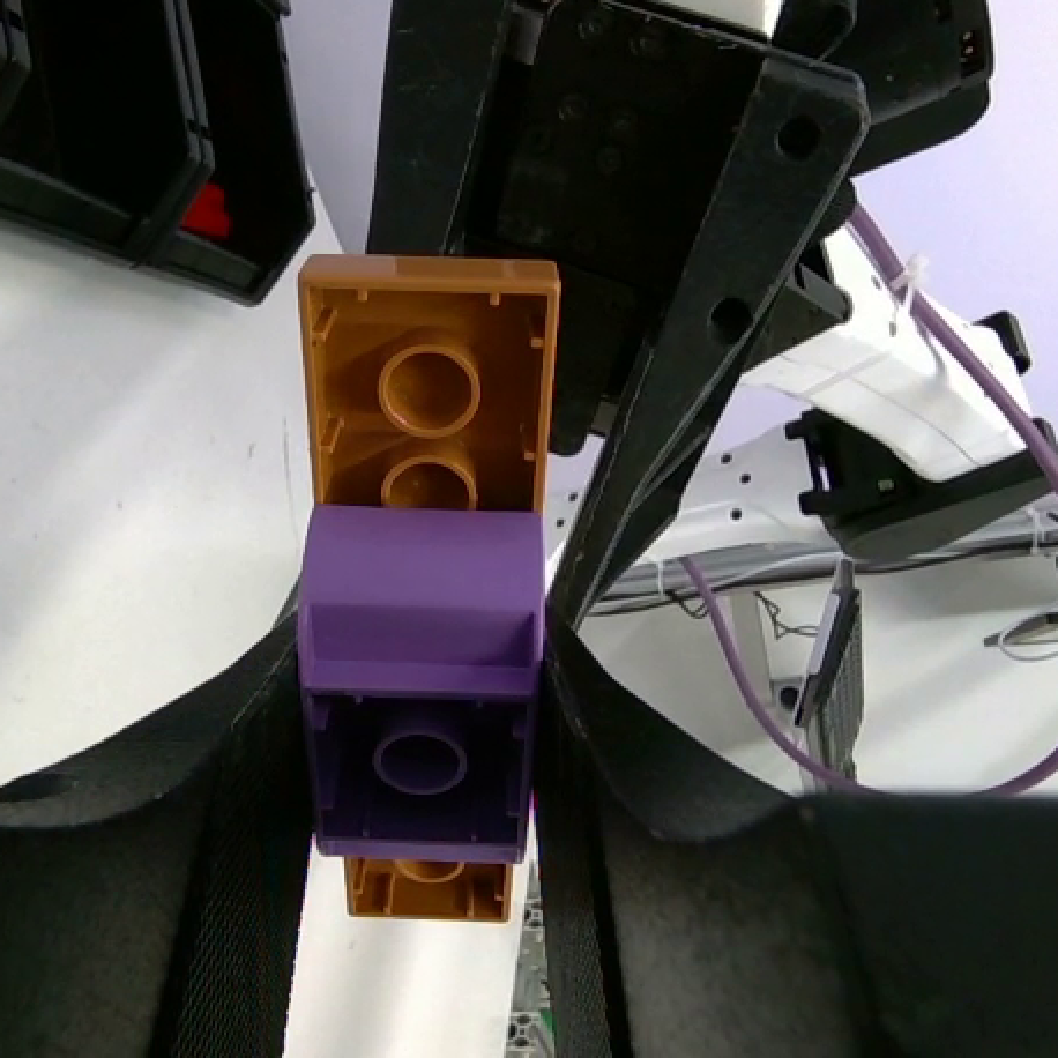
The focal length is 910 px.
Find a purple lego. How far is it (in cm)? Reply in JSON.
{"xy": [421, 601], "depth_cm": 11.2}
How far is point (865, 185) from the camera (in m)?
0.705
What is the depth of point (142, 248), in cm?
45.6
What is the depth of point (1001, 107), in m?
0.652
